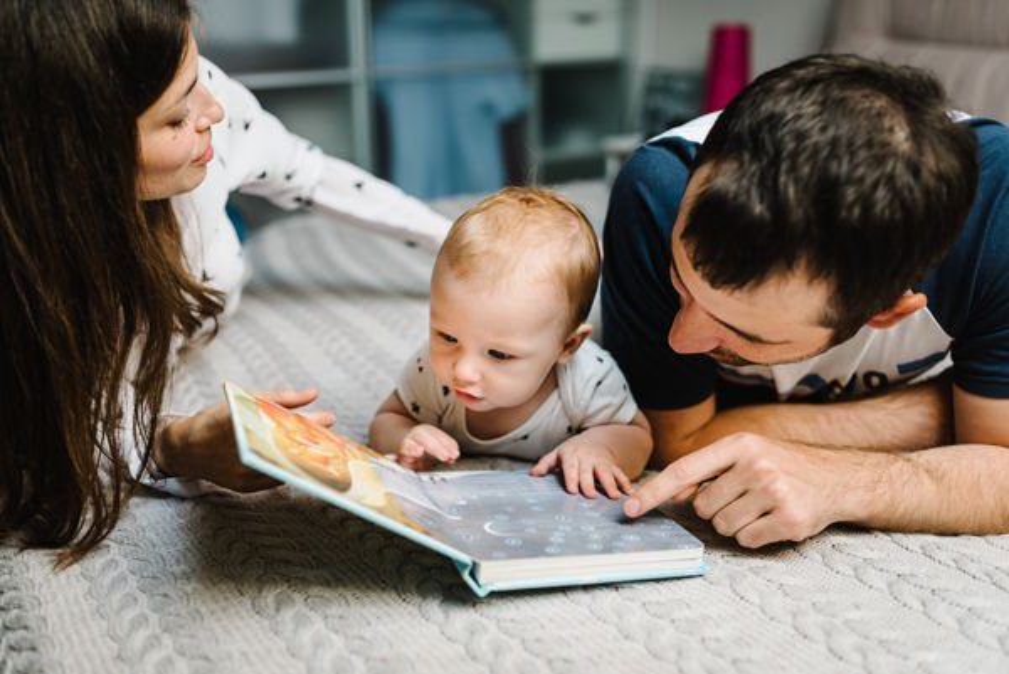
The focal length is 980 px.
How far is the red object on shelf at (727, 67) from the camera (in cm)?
289.8
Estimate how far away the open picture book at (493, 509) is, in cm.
80.4
